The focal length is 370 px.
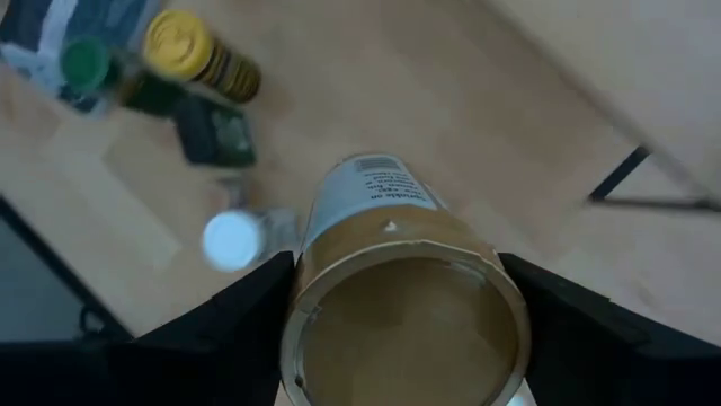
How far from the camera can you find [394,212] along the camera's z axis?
3.67 inches

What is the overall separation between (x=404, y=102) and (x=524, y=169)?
133 mm

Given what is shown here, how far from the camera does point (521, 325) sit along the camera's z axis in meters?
0.083

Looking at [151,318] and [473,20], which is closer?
[473,20]

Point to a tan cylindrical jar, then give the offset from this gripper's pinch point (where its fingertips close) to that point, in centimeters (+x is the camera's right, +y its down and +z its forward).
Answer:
(388, 287), offset (-0.5, 0.1, -2.5)

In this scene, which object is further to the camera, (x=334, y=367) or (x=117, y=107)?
(x=117, y=107)

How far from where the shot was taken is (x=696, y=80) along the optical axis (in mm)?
331

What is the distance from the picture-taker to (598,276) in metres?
0.351

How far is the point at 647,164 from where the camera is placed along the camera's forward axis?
34.1 cm

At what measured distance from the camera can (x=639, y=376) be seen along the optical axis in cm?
5.6

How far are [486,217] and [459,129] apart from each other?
9.0cm

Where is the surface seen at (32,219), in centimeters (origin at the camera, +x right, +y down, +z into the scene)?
(-38.6, 1.8, 42.3)

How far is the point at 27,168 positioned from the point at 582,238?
607 mm

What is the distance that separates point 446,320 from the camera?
8.7 cm

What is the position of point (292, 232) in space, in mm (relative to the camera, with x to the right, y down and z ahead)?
(-69, 28, 355)

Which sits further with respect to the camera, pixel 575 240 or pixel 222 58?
pixel 575 240

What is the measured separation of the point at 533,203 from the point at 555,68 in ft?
0.426

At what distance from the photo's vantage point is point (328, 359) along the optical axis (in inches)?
3.42
